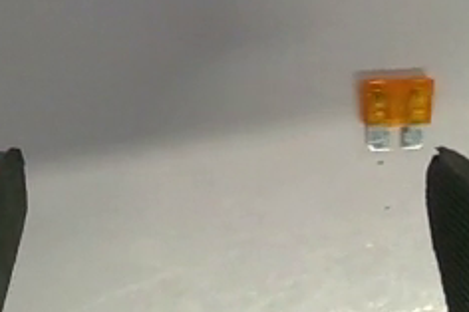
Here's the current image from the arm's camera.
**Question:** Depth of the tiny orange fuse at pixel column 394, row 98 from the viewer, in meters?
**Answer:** around 0.201 meters

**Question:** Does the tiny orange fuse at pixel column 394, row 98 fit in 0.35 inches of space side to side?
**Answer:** no

